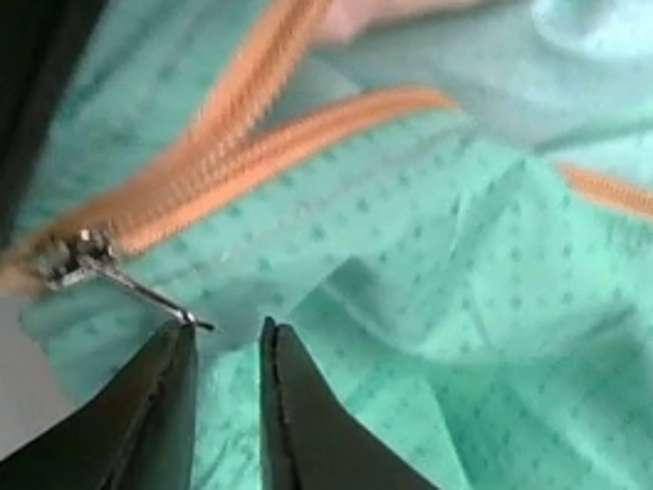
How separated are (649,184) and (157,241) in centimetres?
17.8

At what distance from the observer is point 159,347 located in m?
0.129

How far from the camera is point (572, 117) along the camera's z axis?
0.258 metres

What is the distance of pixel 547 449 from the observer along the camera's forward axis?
0.839 ft

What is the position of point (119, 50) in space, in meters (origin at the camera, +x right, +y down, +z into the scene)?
(-0.026, -0.025, 0.122)

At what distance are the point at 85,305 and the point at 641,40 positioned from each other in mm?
170

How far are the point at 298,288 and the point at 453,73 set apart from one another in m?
0.118

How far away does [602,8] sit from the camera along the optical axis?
248 mm

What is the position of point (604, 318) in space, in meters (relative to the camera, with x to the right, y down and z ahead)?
(0.070, 0.018, 0.249)

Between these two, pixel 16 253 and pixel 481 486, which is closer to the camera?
pixel 16 253

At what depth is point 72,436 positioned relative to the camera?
96 mm

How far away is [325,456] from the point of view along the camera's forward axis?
0.093 meters

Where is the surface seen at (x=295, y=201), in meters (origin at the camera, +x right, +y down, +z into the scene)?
(-0.005, -0.007, 0.146)

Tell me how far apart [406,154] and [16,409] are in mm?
148

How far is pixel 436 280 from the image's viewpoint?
0.595ft

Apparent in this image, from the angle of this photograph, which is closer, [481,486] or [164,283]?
[164,283]

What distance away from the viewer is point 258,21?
122mm

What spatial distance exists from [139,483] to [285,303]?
66 millimetres

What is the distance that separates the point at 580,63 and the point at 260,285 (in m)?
0.135

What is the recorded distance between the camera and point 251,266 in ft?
0.470
